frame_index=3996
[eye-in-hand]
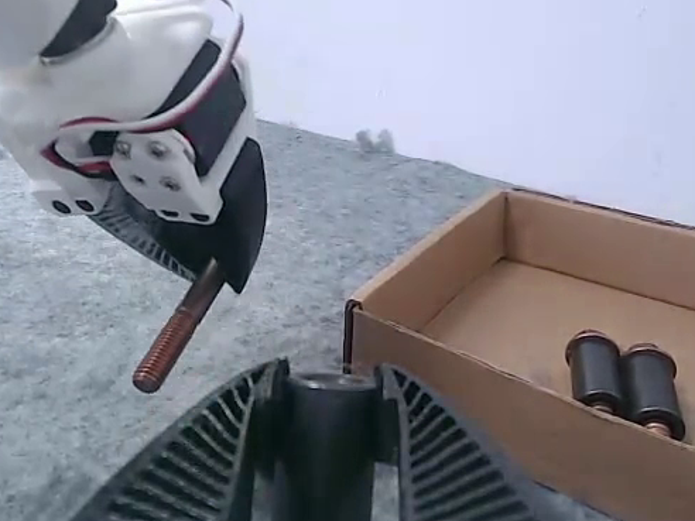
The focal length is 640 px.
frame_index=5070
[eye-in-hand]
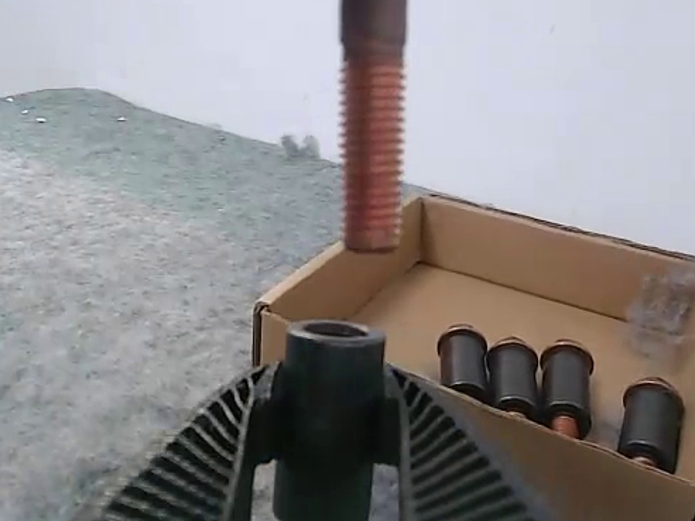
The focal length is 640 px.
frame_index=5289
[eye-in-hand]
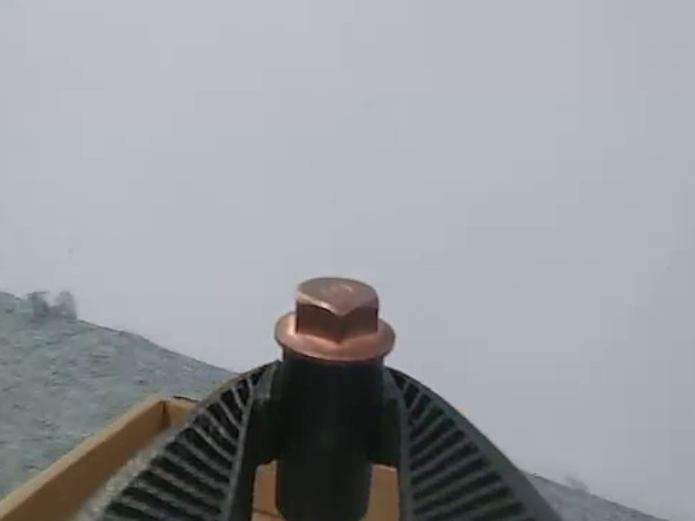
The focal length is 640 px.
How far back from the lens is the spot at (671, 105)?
396mm

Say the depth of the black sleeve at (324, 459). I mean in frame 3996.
118mm

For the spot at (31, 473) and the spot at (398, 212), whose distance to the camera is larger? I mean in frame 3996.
the spot at (398, 212)

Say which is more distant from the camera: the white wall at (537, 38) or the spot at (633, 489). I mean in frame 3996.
the white wall at (537, 38)

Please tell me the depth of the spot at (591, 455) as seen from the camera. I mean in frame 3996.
202mm

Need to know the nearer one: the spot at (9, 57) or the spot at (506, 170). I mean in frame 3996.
the spot at (9, 57)

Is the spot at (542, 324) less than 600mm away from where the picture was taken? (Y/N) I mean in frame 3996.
Y

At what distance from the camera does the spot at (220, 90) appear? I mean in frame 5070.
585mm

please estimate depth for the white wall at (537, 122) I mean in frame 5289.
425mm

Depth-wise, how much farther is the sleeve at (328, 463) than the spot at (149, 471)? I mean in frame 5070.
26mm

